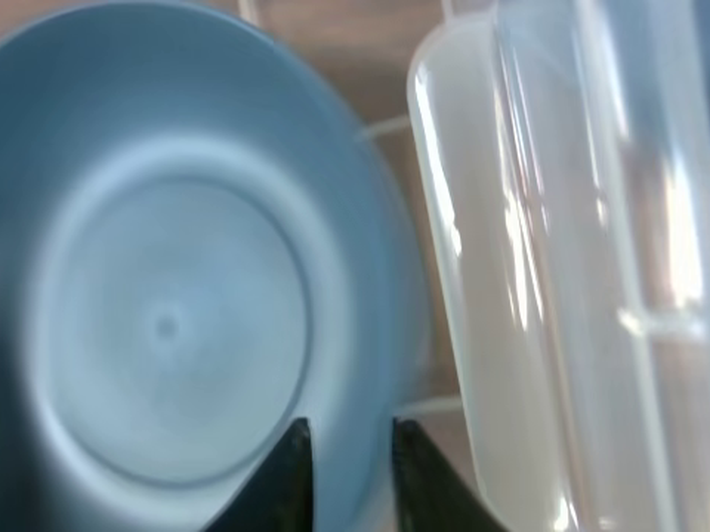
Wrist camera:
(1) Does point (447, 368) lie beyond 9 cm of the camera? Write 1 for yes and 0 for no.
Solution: 1
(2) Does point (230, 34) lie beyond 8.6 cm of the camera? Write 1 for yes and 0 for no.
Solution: 1
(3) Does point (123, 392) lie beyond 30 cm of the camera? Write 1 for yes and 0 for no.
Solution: 0
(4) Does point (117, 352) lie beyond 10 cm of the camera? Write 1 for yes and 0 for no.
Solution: 1
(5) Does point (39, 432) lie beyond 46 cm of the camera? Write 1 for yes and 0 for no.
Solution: 0
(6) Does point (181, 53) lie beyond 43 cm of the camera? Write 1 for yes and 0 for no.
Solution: 0
